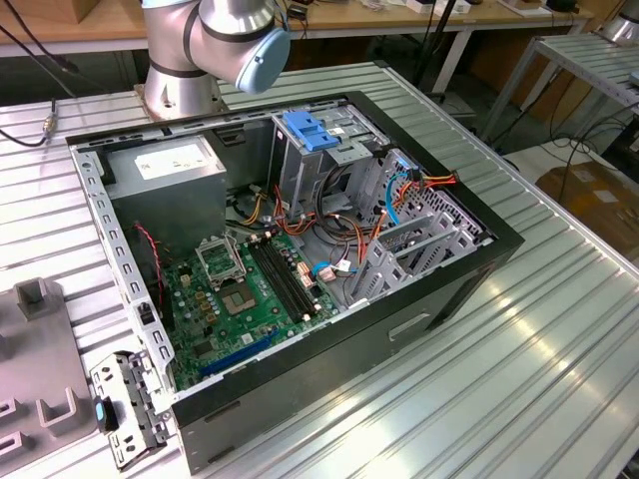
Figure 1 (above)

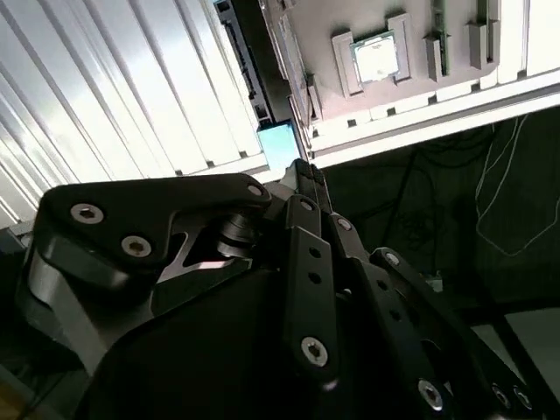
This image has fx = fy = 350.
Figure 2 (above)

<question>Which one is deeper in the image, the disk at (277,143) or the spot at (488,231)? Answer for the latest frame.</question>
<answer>The spot at (488,231).</answer>
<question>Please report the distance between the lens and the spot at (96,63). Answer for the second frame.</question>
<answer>Approximately 33.7 cm.</answer>
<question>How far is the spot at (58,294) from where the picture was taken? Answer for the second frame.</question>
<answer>The camera is 7.2 cm from the spot at (58,294).</answer>
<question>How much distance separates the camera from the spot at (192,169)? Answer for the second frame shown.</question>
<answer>Somewhere near 39.5 cm.</answer>
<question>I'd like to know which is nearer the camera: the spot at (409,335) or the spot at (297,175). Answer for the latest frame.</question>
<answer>The spot at (409,335) is in front.</answer>
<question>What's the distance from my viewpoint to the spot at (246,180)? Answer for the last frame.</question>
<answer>Roughly 11.9 cm from the viewpoint.</answer>
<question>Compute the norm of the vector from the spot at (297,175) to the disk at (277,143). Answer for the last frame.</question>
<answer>approx 5.4 cm</answer>
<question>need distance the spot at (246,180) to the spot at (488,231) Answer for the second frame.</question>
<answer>About 157.8 cm.</answer>
